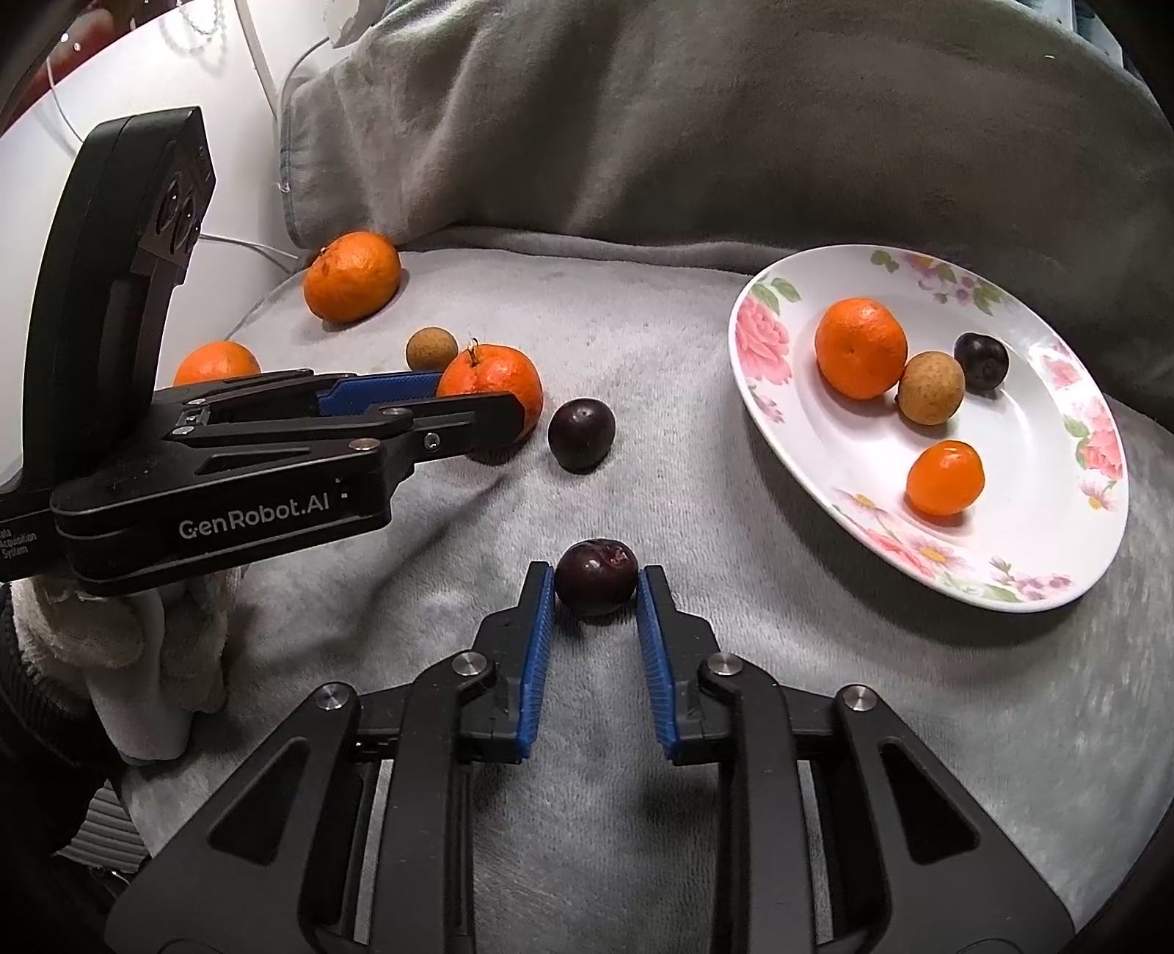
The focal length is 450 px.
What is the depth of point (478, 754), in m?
0.065
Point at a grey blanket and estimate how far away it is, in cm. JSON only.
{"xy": [470, 114], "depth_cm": 20.4}
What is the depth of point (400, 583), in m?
0.143
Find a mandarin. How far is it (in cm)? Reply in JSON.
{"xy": [862, 349], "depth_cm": 13.2}
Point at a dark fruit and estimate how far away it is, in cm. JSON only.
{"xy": [596, 571], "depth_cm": 11.4}
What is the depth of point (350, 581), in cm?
14.6
